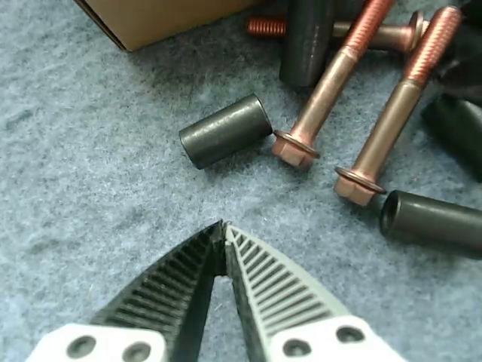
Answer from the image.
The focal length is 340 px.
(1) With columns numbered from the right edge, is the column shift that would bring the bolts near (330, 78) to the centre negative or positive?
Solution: Positive.
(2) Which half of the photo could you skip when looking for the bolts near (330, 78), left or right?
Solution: Left.
